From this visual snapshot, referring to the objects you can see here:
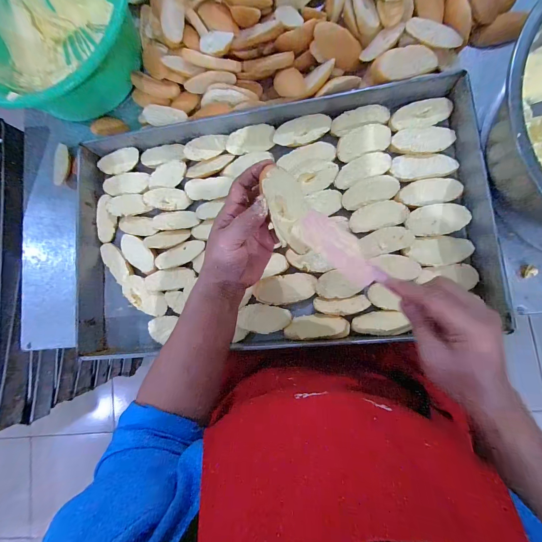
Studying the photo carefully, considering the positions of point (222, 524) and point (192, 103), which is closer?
point (222, 524)

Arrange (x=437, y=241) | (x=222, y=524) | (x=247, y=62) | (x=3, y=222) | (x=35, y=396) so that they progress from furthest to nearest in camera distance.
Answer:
(x=35, y=396) → (x=3, y=222) → (x=247, y=62) → (x=437, y=241) → (x=222, y=524)

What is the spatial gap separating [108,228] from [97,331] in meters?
0.180

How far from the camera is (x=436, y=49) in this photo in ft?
1.289

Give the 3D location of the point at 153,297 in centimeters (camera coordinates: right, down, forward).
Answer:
(-19.3, 4.4, 42.5)

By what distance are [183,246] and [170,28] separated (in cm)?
35.6

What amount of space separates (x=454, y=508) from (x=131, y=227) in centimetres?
53.4

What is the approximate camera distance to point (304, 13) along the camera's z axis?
411 millimetres

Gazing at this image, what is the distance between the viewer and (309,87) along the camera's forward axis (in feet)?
1.330

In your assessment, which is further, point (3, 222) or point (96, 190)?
point (3, 222)

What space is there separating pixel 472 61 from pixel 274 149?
32.9 centimetres

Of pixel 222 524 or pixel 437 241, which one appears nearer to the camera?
pixel 222 524

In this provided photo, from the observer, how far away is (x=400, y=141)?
0.395 metres

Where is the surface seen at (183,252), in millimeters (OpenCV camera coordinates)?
(-146, -32, 435)

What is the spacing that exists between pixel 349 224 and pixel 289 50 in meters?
0.292

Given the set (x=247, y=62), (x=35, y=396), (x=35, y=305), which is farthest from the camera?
(x=35, y=396)

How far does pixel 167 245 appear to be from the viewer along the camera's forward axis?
0.443 metres

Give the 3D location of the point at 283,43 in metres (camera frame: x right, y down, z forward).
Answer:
(0.019, -0.353, 0.404)

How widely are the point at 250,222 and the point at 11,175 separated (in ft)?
2.052

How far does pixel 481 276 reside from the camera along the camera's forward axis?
14.32 inches

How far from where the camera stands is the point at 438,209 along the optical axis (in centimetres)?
37.2

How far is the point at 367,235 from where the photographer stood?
38.7cm

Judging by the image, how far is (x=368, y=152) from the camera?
397mm
